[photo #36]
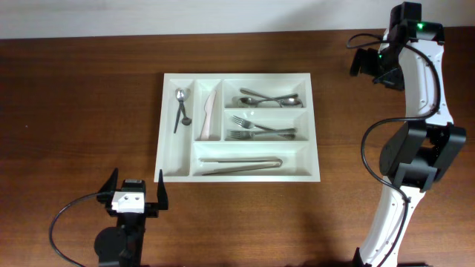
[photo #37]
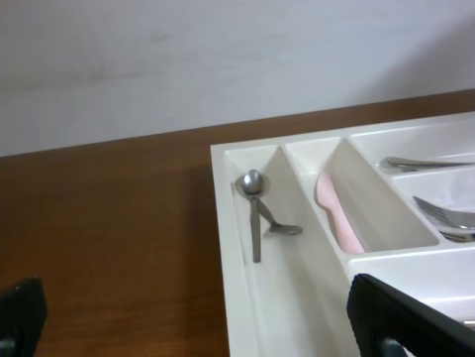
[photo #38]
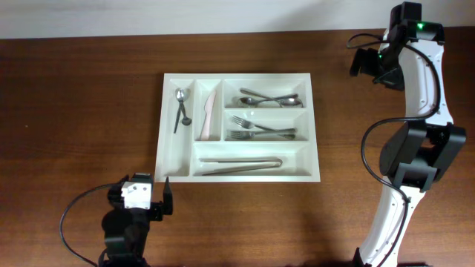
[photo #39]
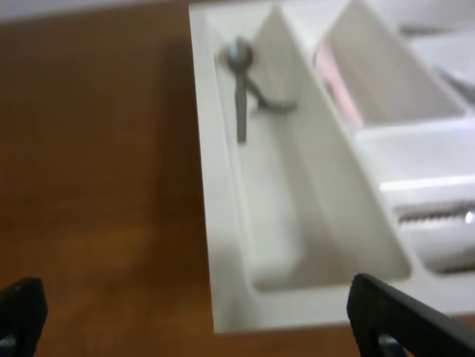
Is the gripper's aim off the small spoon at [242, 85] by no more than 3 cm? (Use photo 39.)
no
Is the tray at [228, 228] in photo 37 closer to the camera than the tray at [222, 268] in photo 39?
no
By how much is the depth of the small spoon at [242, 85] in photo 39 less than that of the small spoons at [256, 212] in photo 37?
5.5 cm
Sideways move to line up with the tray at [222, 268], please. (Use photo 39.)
1.2 cm right
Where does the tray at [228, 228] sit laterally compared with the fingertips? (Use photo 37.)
2.8 cm right
